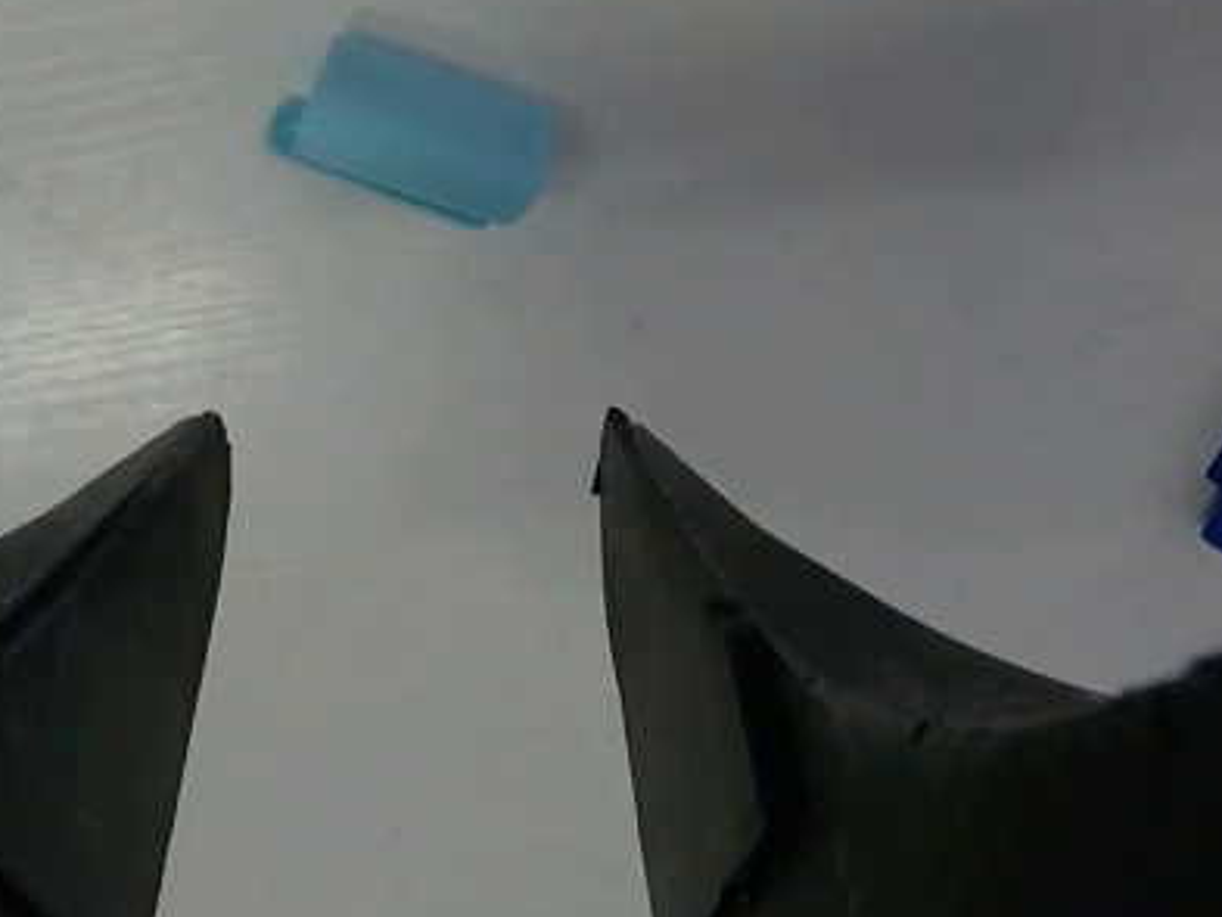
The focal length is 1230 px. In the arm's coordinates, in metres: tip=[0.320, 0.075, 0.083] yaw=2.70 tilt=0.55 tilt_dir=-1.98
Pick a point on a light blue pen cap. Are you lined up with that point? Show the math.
Light blue pen cap: at (396, 119)
Where the gripper would land: (433, 267)
Gap right in the picture ~ -0.005 m
Gap up in the picture ~ 0.030 m
Picture right, in the arm's axes = (cos(yaw), sin(yaw)) = (cos(2.70), sin(2.70)) = (-0.904, 0.427)
Picture up, in the arm's axes = (-sin(yaw), cos(yaw)) = (-0.427, -0.904)
Move = gap right * picture right + gap up * picture up = -0.005 * (-0.904, 0.427) + 0.030 * (-0.427, -0.904) = (-0.008, -0.029) m
Goal = tip + move = (0.320, 0.075) + (-0.008, -0.029) = (0.312, 0.046) m
Distance to move = sqrt((-0.008)**2 + (-0.029)**2) = 0.030 m
Lined up (within 0.02 m)? 0.030 >= 0.02, so no
